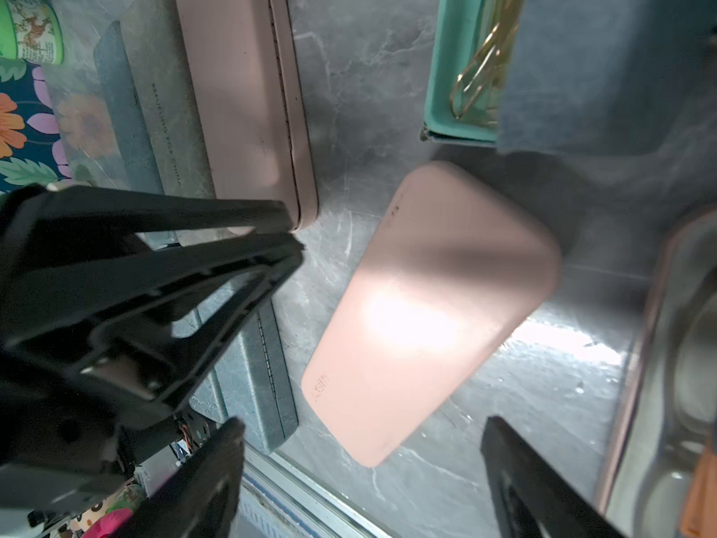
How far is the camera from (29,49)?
0.353m

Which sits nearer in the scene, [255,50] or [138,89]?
[255,50]

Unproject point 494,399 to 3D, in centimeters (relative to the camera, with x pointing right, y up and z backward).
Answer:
(7.0, -6.2, -15.8)

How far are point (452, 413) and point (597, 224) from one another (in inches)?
4.53

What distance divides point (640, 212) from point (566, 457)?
4.21 inches

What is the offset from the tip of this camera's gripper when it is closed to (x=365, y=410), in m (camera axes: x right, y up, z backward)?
(0.005, -0.021, -0.066)

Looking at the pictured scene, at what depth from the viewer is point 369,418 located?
16.2cm

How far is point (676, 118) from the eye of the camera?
0.099 meters

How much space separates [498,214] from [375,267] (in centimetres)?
5.3

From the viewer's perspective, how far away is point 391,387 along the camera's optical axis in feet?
0.485

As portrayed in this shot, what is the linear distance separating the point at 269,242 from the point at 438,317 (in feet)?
0.245

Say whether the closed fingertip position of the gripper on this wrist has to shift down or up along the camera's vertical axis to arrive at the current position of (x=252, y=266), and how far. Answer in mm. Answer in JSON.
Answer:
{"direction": "up", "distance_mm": 50}

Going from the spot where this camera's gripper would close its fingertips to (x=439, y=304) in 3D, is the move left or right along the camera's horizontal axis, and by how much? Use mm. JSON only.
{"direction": "right", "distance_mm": 35}

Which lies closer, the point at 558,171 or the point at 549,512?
the point at 549,512

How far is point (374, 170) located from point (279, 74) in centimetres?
7.3

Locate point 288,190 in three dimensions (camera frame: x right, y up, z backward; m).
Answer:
(-0.040, 0.042, -0.171)

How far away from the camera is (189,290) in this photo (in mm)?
113

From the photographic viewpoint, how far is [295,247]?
129 mm

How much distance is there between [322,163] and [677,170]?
154 mm

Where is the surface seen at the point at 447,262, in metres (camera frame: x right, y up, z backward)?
(0.035, 0.002, -0.119)

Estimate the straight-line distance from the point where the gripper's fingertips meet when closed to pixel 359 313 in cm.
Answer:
5.9

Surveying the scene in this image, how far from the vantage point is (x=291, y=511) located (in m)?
0.314

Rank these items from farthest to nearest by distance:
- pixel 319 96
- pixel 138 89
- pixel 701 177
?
pixel 138 89 > pixel 319 96 > pixel 701 177

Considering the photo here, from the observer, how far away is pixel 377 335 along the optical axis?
14.4 centimetres

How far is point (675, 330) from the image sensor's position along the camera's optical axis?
11.1cm

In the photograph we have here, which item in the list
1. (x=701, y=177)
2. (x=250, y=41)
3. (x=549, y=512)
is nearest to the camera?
(x=549, y=512)

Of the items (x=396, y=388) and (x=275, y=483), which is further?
(x=275, y=483)
